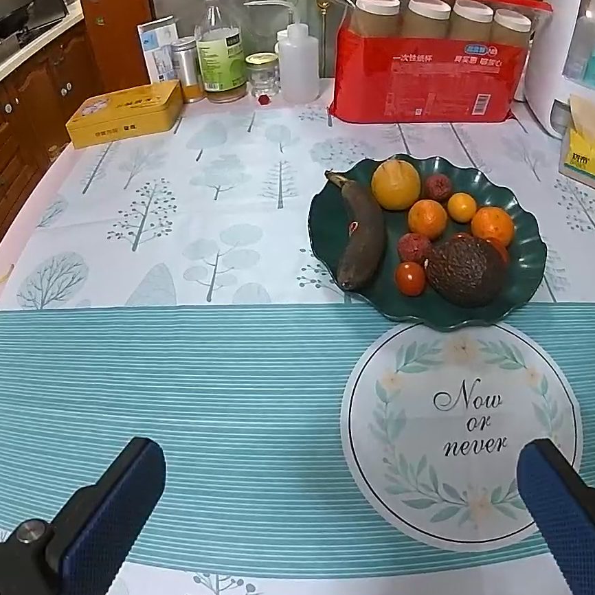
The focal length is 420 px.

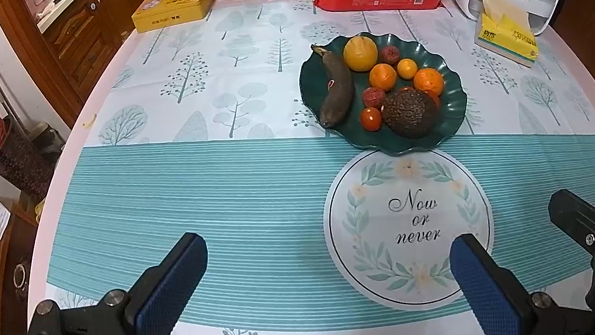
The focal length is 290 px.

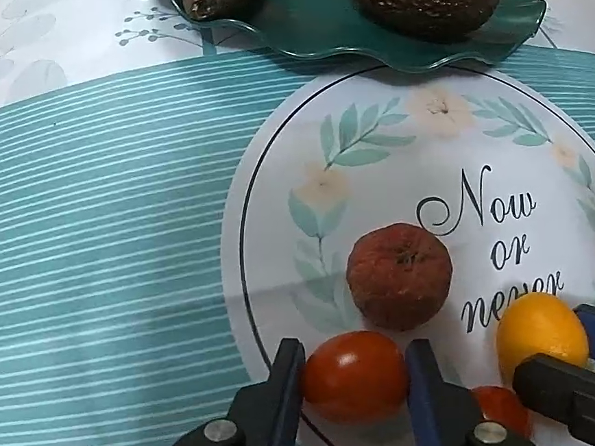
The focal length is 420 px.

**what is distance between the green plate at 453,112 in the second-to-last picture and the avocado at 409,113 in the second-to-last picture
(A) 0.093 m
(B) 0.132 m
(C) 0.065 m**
A

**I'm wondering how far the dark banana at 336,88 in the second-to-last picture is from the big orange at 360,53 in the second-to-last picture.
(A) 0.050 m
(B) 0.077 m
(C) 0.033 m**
B

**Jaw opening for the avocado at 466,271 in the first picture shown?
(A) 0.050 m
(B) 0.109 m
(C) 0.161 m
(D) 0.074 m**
D

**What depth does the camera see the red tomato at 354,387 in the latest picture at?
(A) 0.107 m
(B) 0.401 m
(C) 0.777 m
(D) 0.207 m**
A

